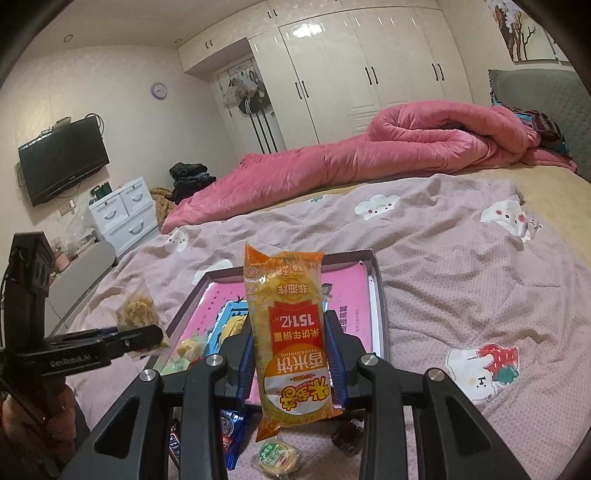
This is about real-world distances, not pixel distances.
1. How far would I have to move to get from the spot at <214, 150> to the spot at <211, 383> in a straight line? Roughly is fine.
3.3 meters
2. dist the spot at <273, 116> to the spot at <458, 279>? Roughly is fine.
3.3 meters
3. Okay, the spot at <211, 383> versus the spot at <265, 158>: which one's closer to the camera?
the spot at <211, 383>
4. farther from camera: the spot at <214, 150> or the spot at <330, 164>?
the spot at <214, 150>
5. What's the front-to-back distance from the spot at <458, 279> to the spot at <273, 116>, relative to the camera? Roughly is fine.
2.6 meters
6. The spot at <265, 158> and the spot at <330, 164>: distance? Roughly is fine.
0.8 meters
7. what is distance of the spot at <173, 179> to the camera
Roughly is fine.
2.1 meters
